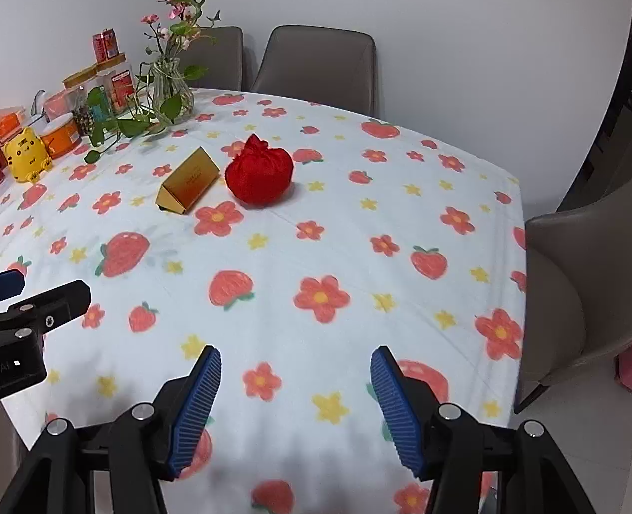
Operator: Estimate the camera's range to point (453, 238). (in mm) Just the number.
Robot: 391
Operator: Looking at this photo, what's the depth of point (251, 118)? (in mm) Just the number.
Robot: 594
Operator: What distance is point (79, 298) from the camera at? (in mm) Just the number.
Robot: 122
